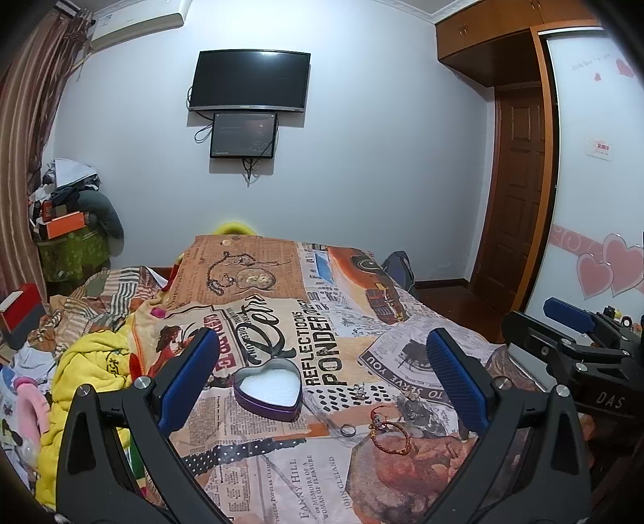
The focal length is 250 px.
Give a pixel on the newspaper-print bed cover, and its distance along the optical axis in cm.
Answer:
(282,323), 47.8 cm

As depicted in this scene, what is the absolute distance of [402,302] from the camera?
754 mm

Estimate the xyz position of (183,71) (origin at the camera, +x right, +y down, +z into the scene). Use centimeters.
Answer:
(-91.9, -123.8, 106.8)

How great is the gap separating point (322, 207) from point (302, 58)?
103.5cm

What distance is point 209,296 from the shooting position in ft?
2.08

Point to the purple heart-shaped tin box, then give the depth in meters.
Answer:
[269, 388], 0.310 meters

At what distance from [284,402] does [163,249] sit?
160.3cm

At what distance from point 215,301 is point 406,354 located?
1.641ft

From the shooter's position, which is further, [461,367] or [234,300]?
[234,300]

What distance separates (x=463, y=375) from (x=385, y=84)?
1.92m

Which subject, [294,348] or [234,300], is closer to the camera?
[294,348]

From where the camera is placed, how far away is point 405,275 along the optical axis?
1700mm

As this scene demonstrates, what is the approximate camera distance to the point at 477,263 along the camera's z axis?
2029mm

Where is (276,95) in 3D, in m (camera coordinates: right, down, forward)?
(-0.283, -0.995, 1.246)

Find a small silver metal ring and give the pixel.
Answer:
(347,430)

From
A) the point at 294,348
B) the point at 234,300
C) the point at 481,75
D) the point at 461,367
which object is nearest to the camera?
the point at 461,367

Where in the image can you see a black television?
(250, 81)

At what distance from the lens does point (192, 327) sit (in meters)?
0.46

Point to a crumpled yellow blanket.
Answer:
[93, 363]

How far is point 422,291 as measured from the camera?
205.6 centimetres

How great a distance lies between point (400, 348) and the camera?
46.0 cm

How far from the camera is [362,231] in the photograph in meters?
1.78
